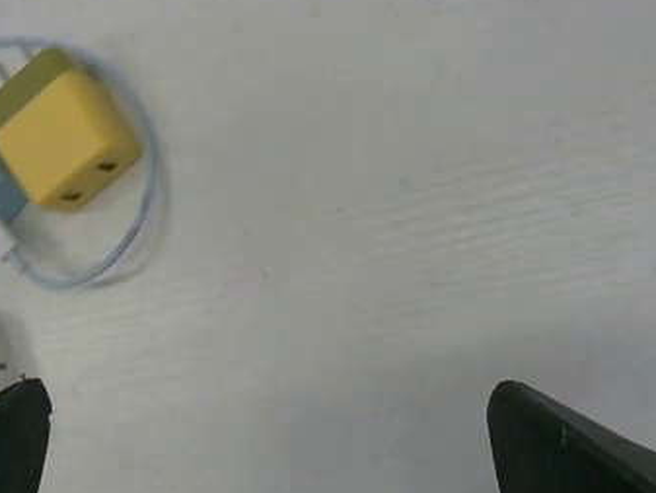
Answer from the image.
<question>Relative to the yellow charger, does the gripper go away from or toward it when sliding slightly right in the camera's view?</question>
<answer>away from</answer>
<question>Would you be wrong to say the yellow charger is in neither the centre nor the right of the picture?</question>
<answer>no</answer>
